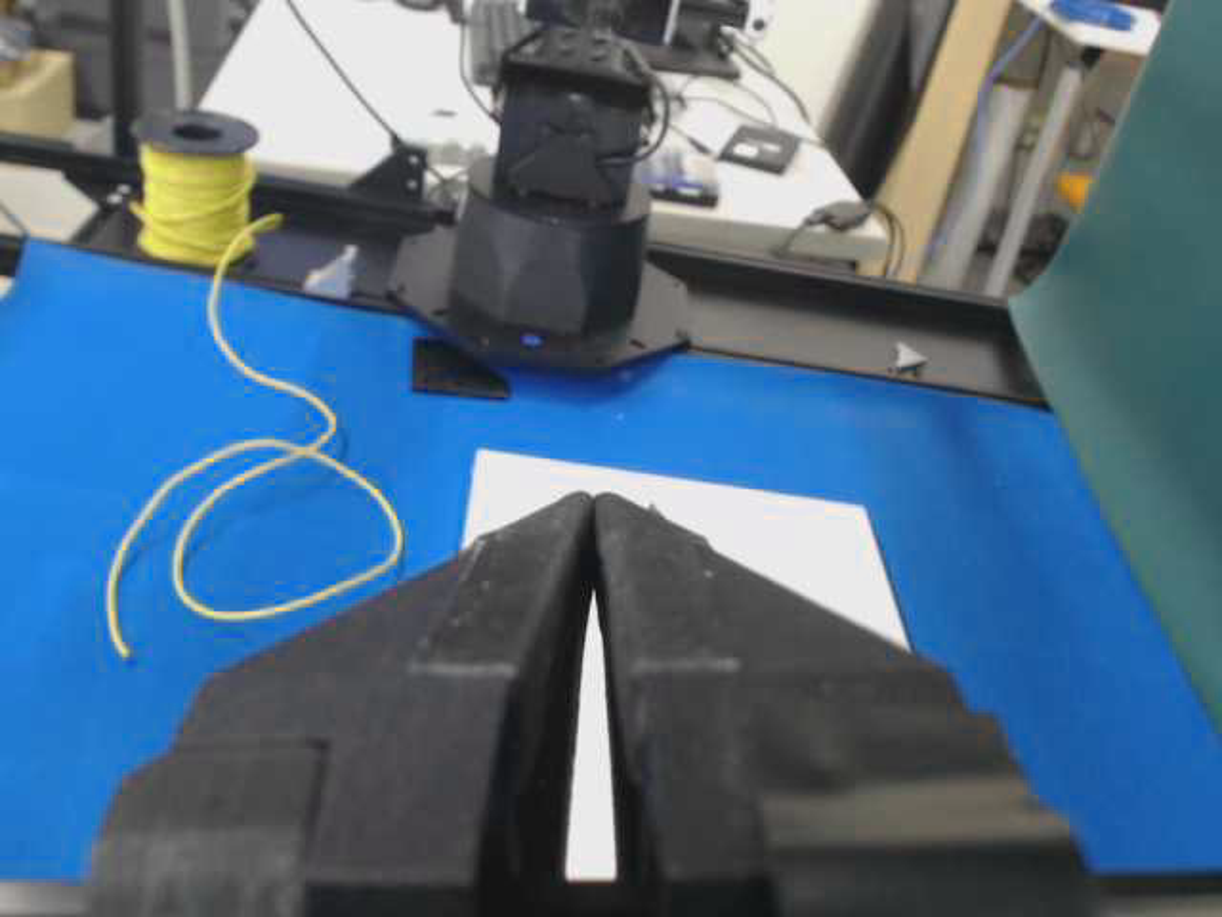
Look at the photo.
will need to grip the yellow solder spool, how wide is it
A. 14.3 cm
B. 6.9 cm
B
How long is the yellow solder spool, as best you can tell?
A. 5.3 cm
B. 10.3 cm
B
